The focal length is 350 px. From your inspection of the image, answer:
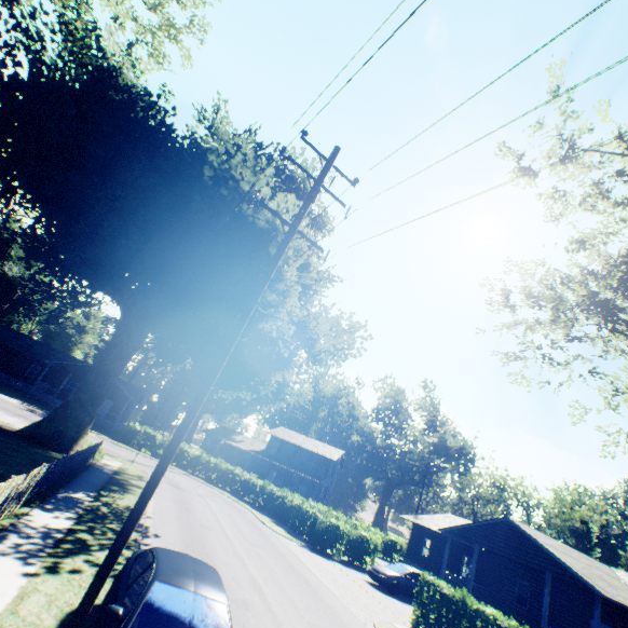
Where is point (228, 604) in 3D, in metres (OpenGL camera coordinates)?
(-1.42, -4.81, -5.60)

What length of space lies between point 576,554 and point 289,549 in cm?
1907

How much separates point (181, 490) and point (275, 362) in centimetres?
1155

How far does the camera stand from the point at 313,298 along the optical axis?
34817 mm

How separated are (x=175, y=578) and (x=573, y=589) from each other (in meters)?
28.1

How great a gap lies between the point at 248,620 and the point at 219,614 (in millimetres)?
5114

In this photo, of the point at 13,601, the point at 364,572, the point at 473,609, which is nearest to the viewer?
the point at 13,601

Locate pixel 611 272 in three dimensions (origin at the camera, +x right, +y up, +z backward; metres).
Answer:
(10.95, 1.52, -12.55)

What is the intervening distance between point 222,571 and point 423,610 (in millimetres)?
9785

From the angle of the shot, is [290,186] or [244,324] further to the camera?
[290,186]

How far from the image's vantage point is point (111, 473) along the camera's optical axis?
63.4 ft

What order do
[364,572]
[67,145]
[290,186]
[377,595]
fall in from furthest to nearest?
[290,186] > [364,572] > [377,595] > [67,145]

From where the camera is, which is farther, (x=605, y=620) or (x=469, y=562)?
(x=469, y=562)

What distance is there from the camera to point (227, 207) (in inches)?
719

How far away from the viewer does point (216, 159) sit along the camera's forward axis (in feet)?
54.4

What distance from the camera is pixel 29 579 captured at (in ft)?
21.9

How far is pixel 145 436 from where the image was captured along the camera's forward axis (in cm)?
3861

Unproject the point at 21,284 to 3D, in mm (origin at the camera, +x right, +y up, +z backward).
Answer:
(-45570, 4545, -54790)

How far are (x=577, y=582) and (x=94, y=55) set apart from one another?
34389 millimetres

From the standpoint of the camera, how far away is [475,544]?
76.2ft

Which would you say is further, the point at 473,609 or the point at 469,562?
the point at 469,562

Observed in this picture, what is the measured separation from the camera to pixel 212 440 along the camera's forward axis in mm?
54006

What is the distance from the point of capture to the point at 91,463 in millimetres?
19490
